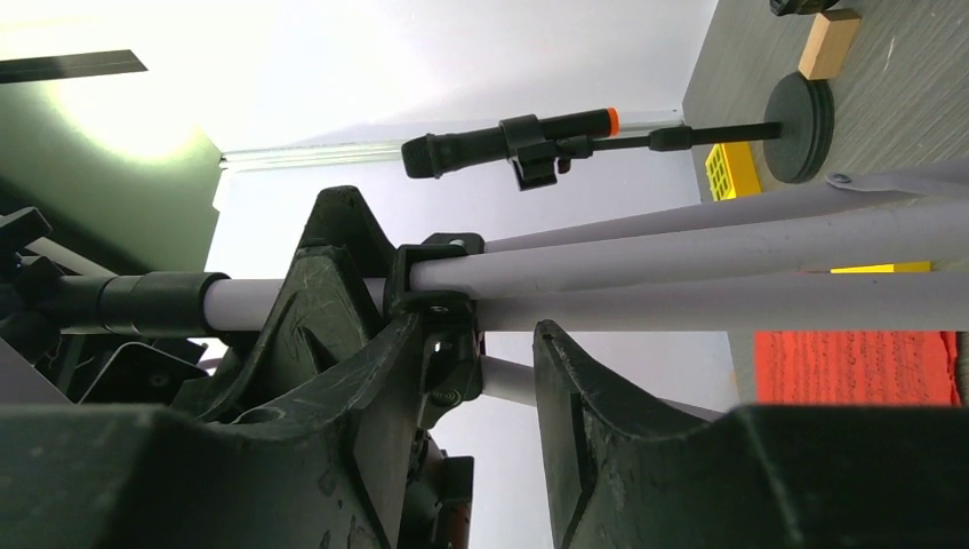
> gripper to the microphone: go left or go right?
Left.
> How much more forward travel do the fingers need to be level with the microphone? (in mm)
348 millimeters.
